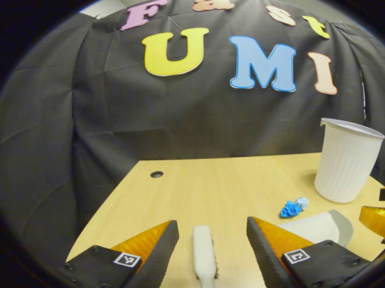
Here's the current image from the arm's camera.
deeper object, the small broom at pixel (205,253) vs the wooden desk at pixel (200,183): wooden desk
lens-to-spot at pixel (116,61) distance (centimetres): 59
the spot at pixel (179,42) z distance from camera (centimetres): 56
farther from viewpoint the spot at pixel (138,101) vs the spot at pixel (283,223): spot at pixel (138,101)
